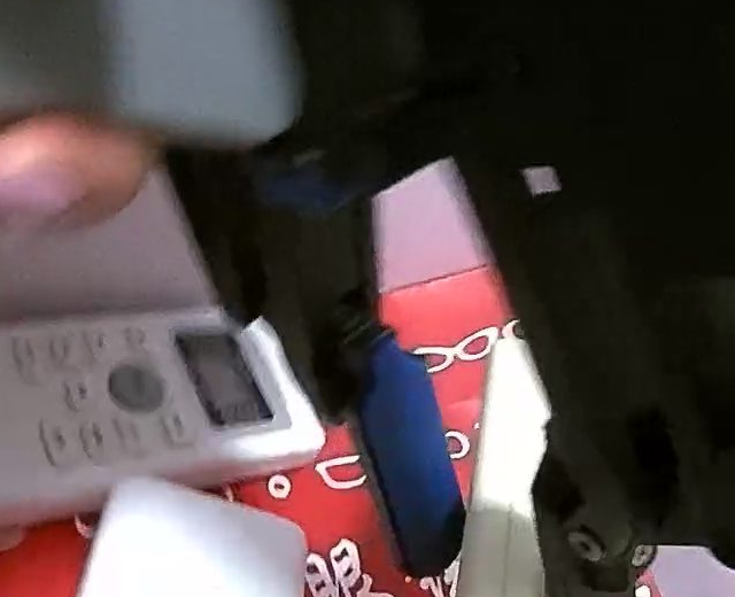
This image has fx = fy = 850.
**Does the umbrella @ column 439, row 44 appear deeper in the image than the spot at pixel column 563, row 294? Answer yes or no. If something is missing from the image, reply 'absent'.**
absent

